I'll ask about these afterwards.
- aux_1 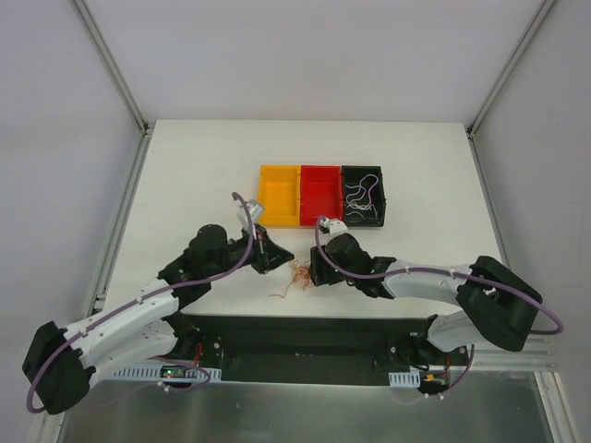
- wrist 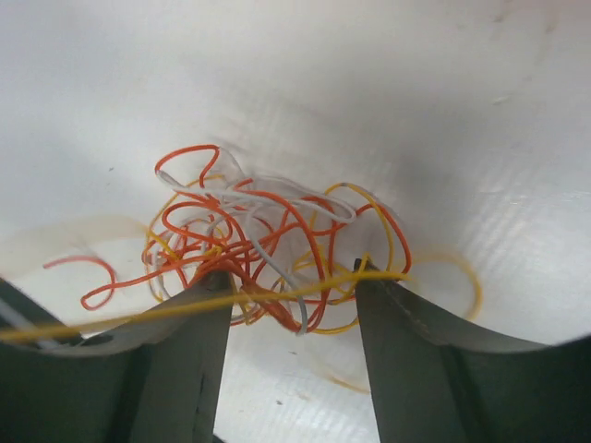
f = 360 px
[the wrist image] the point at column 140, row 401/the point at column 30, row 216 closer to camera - the point at column 140, row 401
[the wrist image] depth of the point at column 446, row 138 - 0.141 metres
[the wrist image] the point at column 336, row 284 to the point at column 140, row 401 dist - 0.100 metres
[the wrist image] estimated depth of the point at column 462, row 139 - 0.139 metres
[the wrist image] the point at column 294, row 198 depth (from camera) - 0.162 metres
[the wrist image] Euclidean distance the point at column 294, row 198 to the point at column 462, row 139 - 0.072 metres
